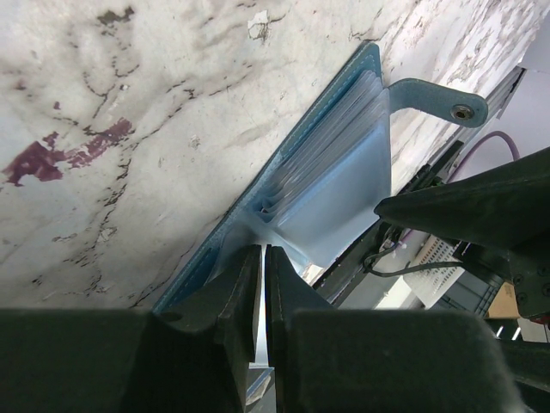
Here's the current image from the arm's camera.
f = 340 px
I'm checking: pixel x=106, y=323 further than 7 cm from the camera? no
I'm checking: pixel x=369, y=156 further than 8 cm from the camera? yes
I'm checking: pixel x=244, y=158 further than 8.4 cm from the camera? yes
I'm checking: pixel x=161, y=64 further than 10 cm from the camera? no
I'm checking: pixel x=353, y=262 further than 57 cm from the camera? no
